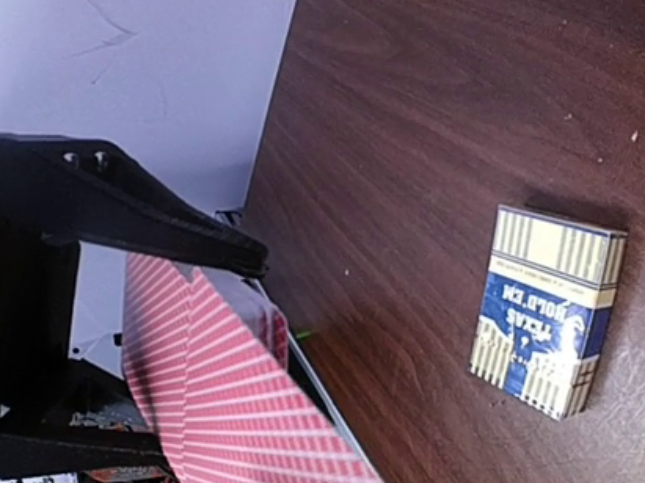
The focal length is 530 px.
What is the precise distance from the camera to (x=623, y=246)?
0.22m

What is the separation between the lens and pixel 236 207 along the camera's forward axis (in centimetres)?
66.3

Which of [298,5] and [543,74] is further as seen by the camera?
[298,5]

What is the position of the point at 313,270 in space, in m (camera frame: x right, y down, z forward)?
(-0.008, 0.025, 0.457)

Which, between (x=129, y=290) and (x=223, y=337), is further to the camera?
(x=129, y=290)

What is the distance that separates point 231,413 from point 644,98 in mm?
217

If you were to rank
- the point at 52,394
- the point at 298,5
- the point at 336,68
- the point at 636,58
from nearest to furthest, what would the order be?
the point at 52,394
the point at 636,58
the point at 336,68
the point at 298,5

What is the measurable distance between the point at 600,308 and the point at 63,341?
0.23 metres

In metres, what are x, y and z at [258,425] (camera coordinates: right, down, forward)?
(-0.012, 0.035, 0.096)

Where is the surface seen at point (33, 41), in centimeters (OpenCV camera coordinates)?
(-28.3, -20.0, 44.8)

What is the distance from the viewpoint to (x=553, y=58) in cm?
24.7

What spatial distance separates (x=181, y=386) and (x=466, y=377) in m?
0.21

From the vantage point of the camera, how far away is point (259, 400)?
0.315 feet

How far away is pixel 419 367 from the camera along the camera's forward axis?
0.34 m

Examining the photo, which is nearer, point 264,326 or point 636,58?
point 264,326

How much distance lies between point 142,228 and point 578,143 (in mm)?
207

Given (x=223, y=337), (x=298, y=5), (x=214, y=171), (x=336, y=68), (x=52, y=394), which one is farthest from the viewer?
(x=214, y=171)

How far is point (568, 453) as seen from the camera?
0.24m

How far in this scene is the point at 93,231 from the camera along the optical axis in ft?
0.43

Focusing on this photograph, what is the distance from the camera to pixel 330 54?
43.1 cm

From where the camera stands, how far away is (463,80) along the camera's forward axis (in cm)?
30.4

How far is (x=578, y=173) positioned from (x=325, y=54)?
264 millimetres

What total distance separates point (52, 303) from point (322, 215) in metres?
0.29
